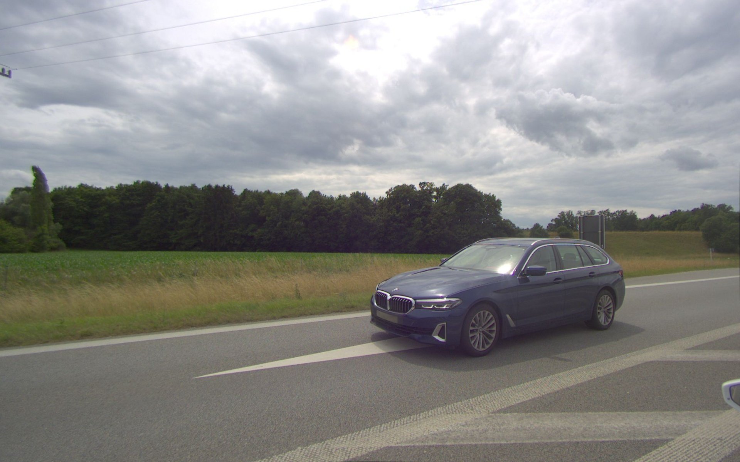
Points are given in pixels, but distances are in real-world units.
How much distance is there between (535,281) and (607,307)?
2225 millimetres

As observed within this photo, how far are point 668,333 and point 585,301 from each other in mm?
1216

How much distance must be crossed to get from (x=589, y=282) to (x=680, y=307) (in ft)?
12.4

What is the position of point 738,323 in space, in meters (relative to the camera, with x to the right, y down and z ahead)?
(6.41, 1.52, 6.65)

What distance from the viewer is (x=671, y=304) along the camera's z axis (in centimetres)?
842

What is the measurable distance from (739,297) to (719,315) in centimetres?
390

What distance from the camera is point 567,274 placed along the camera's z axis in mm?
5828

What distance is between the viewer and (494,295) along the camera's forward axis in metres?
5.44

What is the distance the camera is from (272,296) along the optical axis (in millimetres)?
8533

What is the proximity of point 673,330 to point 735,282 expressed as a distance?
34.7 feet

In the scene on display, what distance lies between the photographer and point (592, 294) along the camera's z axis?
634 centimetres

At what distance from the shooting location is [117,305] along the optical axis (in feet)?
27.3

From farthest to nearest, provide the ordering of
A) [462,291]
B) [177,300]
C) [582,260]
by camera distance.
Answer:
[177,300] → [582,260] → [462,291]

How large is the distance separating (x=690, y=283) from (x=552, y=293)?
10.7 metres

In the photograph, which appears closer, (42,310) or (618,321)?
(618,321)

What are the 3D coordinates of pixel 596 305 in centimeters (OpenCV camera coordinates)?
(379, 118, 644)

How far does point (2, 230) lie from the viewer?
3059 inches

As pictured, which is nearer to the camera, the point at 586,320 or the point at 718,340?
the point at 718,340

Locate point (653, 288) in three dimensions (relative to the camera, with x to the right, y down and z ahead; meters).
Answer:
(8.29, 1.56, 11.18)

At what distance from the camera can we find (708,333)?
19.5ft

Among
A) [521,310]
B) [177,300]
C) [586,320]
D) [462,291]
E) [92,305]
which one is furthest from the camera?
[177,300]

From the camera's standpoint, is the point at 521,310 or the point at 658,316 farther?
the point at 658,316

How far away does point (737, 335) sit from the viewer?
5.85m
